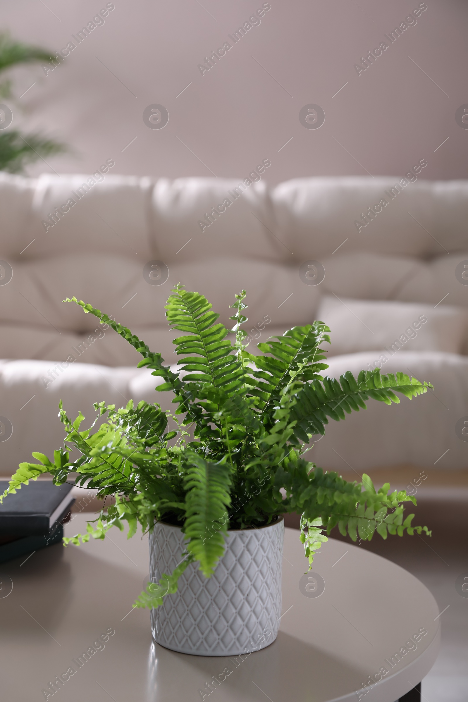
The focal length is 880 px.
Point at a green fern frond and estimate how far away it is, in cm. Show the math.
Position in the image: (347, 398)
Edge pixels: (291, 415), (428, 383)
Size in the image = sqrt((428 - 291)**2 + (415 - 383)**2) = 141 px
Actual size ~ 14.3 cm
Distance = focal length * actual size / size in the image = 880 * 14.3 / 141 = 89.2 cm
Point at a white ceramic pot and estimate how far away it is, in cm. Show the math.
Position in the image: (221, 595)
Edge pixels: (152, 627), (281, 564)
Size in the image = sqrt((281 - 152)**2 + (627 - 564)**2) = 144 px
Actual size ~ 14.1 cm
Distance = focal length * actual size / size in the image = 880 * 14.1 / 144 = 86.2 cm
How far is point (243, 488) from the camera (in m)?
0.876
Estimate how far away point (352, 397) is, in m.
0.884
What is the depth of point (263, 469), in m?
0.866
